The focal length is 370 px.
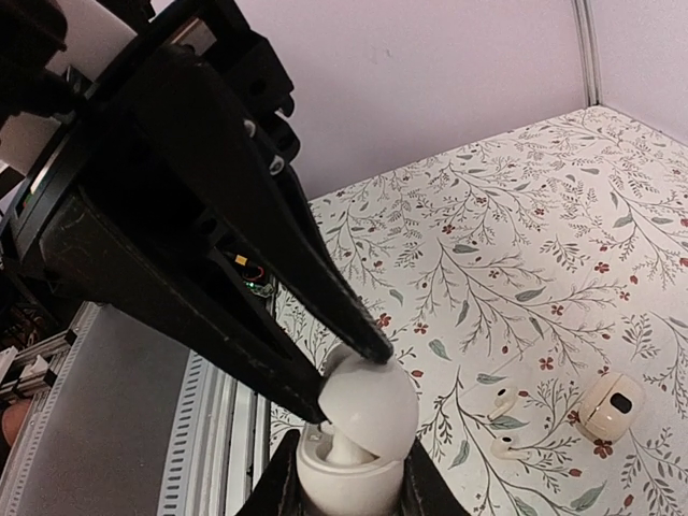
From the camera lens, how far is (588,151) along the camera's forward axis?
1.615 ft

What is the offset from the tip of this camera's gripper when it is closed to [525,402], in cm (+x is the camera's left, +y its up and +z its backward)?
(-14.6, -6.8, -16.7)

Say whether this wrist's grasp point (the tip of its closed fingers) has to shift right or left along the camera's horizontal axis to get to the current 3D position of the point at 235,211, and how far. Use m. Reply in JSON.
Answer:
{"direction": "left", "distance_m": 0.023}

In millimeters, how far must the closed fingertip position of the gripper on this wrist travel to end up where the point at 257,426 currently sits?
286

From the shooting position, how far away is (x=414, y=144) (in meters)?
0.699

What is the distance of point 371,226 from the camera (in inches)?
21.34

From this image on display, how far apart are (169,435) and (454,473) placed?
314 millimetres

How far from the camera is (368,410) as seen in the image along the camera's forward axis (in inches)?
2.64

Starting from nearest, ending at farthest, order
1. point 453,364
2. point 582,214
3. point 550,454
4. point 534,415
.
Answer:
point 550,454, point 534,415, point 453,364, point 582,214

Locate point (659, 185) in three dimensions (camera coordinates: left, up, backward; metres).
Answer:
(-0.435, 0.098, -0.372)

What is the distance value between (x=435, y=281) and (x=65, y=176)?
385mm

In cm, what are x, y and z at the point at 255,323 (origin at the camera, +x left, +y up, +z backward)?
(1.9, -1.4, -7.5)

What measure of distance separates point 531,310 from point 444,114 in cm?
47.6

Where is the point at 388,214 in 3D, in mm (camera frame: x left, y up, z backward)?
(-65, 63, -552)

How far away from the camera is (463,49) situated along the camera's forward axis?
595mm

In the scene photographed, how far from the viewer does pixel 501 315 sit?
0.337 m

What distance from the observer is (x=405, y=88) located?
0.634 m

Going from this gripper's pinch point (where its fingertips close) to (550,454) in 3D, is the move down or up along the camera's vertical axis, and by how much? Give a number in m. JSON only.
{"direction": "down", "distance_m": 0.097}

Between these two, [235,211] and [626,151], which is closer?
[235,211]

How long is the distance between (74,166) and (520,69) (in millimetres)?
780

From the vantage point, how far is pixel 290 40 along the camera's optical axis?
563 millimetres

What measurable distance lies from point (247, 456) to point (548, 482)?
0.877 ft

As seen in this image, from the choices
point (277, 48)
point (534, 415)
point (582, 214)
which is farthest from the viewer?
point (277, 48)

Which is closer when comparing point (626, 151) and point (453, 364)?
point (453, 364)

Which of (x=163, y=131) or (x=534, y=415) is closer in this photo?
(x=163, y=131)

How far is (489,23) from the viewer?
56.4 cm

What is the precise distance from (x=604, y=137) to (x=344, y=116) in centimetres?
48.2
